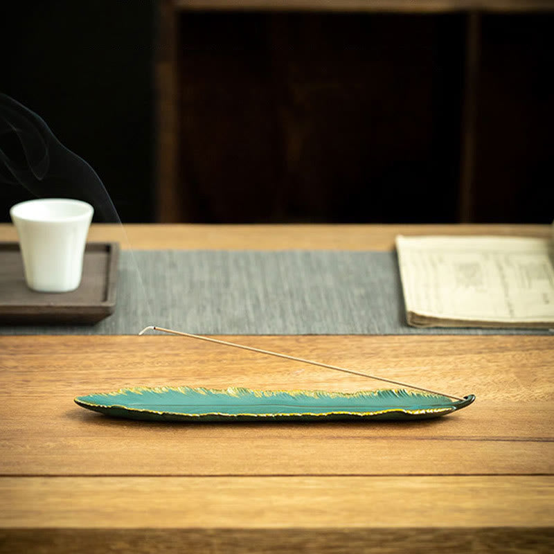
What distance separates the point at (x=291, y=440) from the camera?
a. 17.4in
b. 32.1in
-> b
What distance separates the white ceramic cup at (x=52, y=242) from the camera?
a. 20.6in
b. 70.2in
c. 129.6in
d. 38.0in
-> d
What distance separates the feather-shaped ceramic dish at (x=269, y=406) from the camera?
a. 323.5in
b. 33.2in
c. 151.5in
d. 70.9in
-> b
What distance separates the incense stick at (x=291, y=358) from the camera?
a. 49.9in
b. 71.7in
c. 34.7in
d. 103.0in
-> c
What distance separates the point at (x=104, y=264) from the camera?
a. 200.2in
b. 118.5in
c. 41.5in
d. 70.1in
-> c
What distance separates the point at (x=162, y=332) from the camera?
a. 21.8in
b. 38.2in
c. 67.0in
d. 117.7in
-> b
